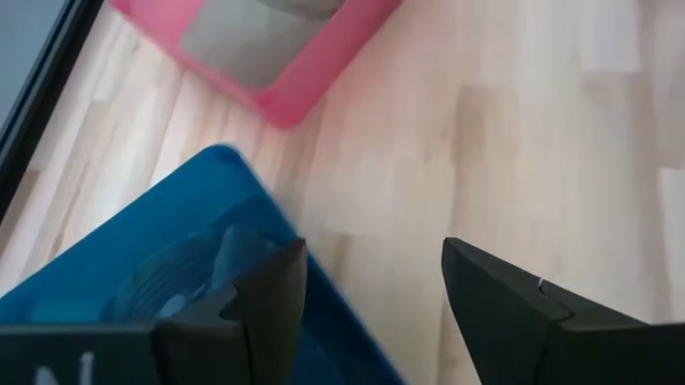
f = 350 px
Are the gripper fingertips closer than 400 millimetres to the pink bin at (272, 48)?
yes
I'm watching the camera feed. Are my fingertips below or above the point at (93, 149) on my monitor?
below
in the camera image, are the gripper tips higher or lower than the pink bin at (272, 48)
lower
